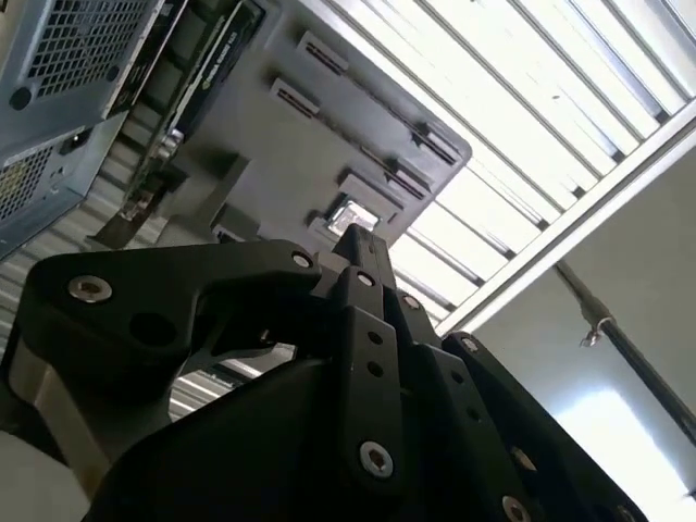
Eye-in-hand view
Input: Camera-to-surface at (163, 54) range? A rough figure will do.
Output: Roughly 31 cm
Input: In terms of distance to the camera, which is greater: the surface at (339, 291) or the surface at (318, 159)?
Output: The surface at (318, 159)
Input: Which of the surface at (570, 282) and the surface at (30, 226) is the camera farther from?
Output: The surface at (570, 282)
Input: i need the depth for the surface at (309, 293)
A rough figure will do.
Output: Roughly 11 cm
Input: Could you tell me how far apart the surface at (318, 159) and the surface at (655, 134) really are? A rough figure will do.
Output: Roughly 27 cm
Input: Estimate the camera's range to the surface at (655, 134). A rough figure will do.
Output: Roughly 34 cm
